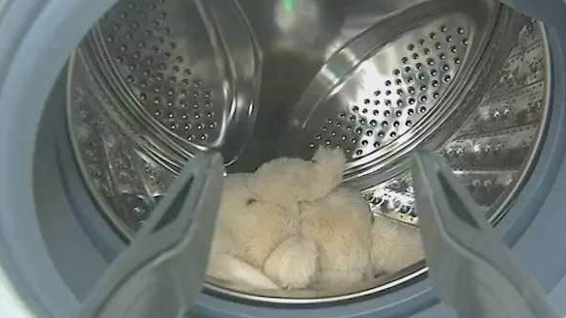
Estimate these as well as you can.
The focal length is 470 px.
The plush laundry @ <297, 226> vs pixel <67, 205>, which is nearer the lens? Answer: Pixel <67, 205>.
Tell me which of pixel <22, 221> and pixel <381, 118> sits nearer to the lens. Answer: Pixel <22, 221>.
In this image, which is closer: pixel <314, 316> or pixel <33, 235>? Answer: Pixel <33, 235>.
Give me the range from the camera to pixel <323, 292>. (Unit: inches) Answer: About 16.2in.
